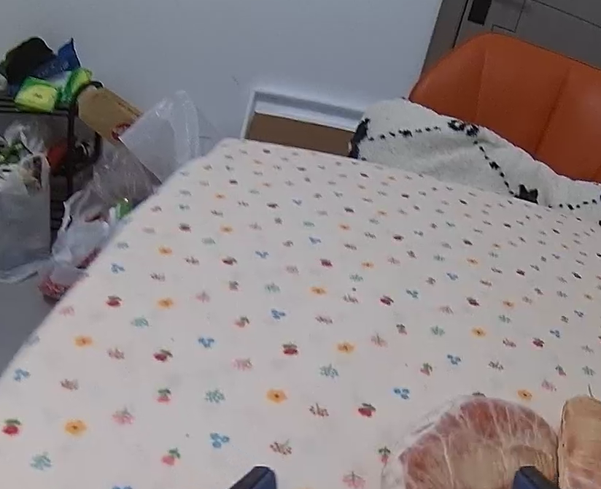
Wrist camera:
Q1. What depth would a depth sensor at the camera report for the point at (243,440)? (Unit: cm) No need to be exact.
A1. 19 cm

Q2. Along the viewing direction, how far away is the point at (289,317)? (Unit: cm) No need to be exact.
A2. 26 cm

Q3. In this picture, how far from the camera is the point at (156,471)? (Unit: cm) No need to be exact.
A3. 17 cm

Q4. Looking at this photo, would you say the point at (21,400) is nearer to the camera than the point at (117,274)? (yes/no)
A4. yes

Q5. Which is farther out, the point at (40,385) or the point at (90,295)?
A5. the point at (90,295)

